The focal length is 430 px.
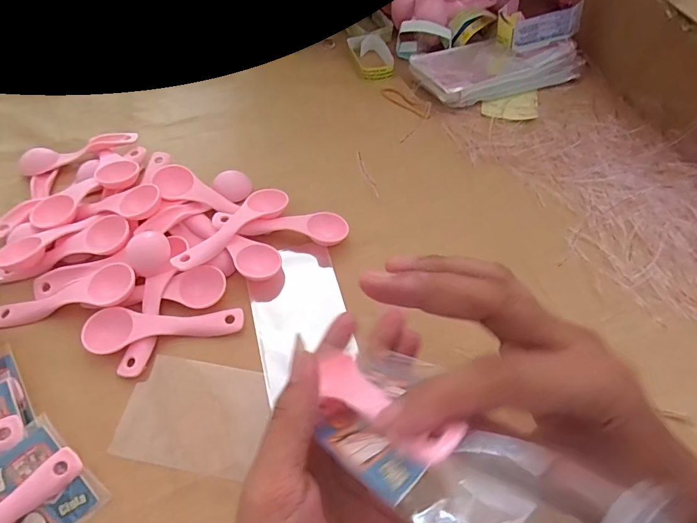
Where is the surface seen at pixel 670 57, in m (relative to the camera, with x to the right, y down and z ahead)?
(0.324, -0.205, 0.431)

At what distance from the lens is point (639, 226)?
0.386m

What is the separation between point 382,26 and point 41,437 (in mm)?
569

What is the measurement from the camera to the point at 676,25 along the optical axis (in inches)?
16.45

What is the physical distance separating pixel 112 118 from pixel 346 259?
0.310 metres

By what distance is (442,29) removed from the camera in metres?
0.513

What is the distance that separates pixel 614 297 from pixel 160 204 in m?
0.384

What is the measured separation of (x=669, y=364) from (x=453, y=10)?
1.448ft

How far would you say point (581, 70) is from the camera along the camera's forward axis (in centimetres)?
51.3

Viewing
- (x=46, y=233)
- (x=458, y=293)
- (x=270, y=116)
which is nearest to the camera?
(x=458, y=293)

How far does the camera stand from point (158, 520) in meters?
0.259

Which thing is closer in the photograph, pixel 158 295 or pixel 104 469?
pixel 104 469

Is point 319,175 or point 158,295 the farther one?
point 319,175

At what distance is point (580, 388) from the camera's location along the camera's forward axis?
16.8cm

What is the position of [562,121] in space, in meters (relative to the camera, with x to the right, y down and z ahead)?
(0.234, -0.154, 0.470)

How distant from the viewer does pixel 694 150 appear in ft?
1.411

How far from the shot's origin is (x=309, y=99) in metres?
0.494

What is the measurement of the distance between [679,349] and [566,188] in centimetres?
16.7

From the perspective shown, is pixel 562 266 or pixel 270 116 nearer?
pixel 562 266

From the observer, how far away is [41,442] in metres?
0.269

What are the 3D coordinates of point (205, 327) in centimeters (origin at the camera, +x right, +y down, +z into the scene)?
(-10.7, 4.9, 32.2)

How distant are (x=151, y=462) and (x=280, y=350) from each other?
0.354ft

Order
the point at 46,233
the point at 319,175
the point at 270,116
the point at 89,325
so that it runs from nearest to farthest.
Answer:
the point at 89,325, the point at 46,233, the point at 319,175, the point at 270,116
